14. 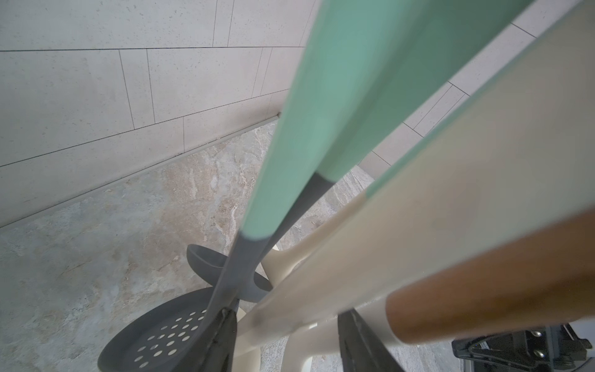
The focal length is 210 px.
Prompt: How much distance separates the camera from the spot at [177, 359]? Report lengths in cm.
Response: 15.2

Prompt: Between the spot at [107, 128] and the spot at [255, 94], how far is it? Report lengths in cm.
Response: 33.9

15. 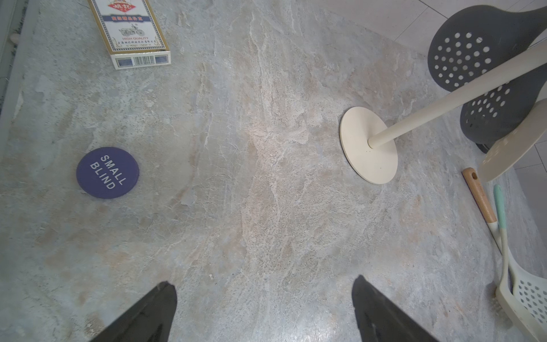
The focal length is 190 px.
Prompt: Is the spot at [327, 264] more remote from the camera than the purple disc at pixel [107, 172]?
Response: yep

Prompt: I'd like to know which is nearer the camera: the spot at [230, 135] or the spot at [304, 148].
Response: spot at [230, 135]

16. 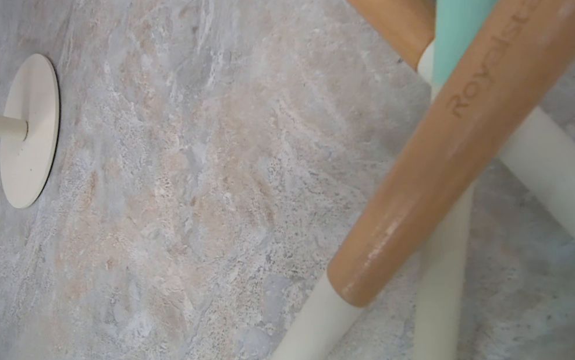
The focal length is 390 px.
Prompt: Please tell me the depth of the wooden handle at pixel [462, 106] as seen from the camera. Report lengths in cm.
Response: 9.8

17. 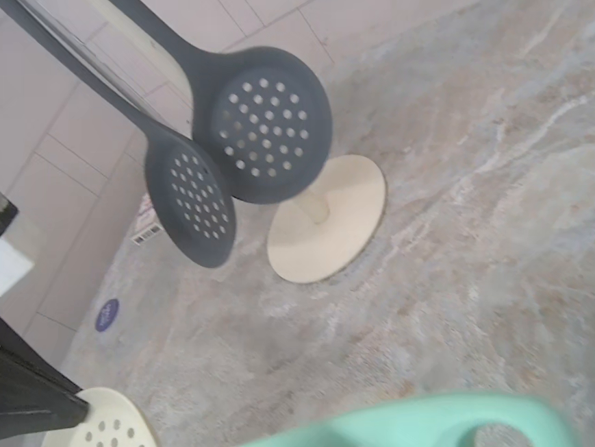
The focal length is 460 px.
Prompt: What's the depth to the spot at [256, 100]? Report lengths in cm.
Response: 34.7

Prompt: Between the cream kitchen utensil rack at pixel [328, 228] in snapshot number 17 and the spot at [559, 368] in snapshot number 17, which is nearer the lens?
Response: spot at [559, 368] in snapshot number 17

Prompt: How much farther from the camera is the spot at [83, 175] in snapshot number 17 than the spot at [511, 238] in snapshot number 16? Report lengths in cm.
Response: 68.5

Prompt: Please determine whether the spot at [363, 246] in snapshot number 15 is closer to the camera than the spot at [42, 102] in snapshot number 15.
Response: nope

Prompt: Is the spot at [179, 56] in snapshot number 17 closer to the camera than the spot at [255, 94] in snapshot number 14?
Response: yep

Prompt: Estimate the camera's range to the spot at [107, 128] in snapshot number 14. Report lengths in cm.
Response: 32.7

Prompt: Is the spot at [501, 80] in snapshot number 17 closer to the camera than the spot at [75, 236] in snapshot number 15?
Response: nope

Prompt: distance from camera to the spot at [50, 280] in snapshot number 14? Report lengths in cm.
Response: 26.1

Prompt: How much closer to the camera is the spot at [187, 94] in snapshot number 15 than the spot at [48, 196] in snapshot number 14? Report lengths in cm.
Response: 7.8

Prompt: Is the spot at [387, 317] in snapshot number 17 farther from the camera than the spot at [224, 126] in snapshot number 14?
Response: nope

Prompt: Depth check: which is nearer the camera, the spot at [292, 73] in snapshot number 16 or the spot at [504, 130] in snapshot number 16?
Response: spot at [504, 130] in snapshot number 16

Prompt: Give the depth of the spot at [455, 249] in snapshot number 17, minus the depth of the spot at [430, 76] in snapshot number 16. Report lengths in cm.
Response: 22.9

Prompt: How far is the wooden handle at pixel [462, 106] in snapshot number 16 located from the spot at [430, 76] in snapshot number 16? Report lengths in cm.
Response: 3.2

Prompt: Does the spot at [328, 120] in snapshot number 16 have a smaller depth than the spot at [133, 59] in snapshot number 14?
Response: yep

